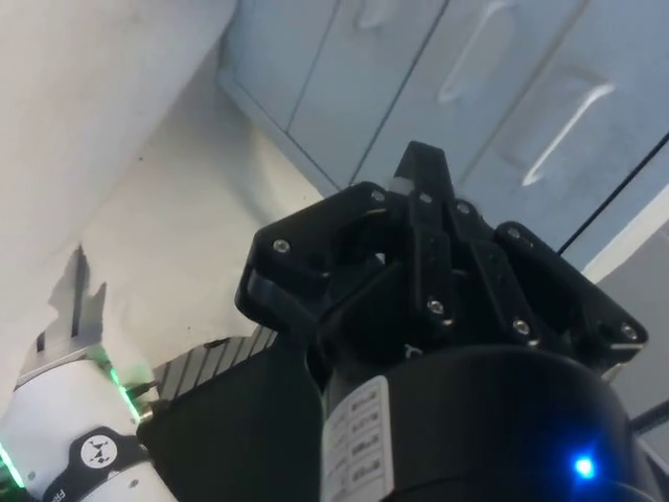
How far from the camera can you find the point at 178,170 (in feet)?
2.098

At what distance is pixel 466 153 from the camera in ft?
1.404

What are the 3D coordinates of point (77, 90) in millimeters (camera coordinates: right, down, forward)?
(-195, -129, 483)

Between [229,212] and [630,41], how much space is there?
20.18 inches

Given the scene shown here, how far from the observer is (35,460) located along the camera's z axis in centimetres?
69.1

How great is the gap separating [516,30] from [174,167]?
37.0cm

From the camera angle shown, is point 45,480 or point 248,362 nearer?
point 45,480

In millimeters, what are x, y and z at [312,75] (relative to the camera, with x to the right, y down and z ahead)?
(-19, -147, 503)

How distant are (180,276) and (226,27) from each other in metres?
0.365

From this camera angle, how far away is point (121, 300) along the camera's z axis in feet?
2.436

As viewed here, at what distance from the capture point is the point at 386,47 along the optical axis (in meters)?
0.447

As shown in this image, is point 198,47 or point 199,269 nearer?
point 198,47

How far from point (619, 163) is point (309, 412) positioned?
0.920 m

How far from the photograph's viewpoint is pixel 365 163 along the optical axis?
493mm

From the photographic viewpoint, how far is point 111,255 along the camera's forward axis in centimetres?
66.5

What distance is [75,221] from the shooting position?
1.876ft

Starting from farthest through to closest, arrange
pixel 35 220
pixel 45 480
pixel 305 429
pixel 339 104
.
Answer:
1. pixel 305 429
2. pixel 45 480
3. pixel 35 220
4. pixel 339 104

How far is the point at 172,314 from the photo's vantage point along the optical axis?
2.851 ft

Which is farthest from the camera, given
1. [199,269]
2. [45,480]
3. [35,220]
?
[199,269]

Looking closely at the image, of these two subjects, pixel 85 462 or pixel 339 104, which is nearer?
pixel 339 104

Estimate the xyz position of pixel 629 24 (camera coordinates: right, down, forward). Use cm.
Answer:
(15.3, -12.4, 33.5)

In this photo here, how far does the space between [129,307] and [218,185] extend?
0.651 ft
